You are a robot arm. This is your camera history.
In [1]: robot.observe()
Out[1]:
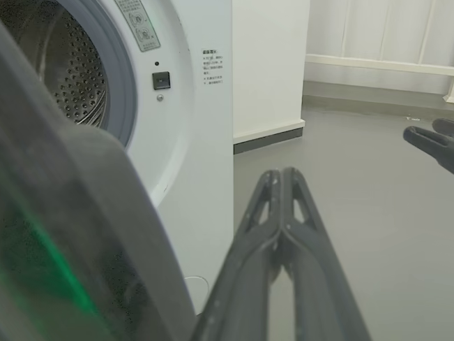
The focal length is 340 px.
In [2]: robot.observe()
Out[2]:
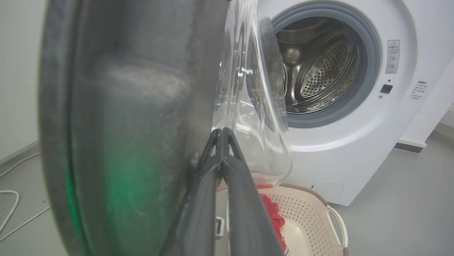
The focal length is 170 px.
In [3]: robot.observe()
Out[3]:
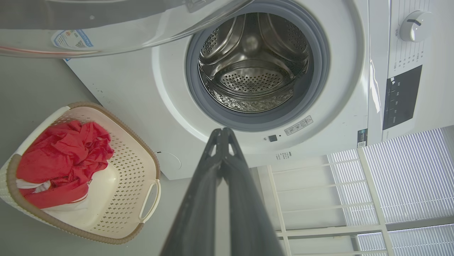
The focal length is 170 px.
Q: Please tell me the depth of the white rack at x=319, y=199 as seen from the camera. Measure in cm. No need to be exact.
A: 151 centimetres
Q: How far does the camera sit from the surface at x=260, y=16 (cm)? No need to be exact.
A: 66 centimetres
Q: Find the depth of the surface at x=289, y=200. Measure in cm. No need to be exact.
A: 163 centimetres
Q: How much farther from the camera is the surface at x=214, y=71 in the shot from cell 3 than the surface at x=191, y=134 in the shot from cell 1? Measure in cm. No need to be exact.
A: 36 centimetres
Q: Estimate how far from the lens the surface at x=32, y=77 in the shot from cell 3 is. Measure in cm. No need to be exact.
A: 41 centimetres
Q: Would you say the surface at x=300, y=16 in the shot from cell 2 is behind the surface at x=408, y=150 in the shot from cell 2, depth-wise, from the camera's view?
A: no
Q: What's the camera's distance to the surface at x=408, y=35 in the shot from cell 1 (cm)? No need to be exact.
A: 138 centimetres
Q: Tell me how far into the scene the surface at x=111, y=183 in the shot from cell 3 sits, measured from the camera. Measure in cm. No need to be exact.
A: 53 centimetres
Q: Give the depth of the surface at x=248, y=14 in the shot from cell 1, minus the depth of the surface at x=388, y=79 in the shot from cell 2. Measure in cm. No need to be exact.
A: 66 centimetres
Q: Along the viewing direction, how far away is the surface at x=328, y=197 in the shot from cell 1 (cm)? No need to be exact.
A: 102 centimetres
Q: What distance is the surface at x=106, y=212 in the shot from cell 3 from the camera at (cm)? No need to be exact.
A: 48 centimetres
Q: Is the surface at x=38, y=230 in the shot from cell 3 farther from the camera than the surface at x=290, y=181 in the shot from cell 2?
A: no
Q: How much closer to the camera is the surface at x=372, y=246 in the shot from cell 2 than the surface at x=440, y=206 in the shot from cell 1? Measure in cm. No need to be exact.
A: 38 centimetres
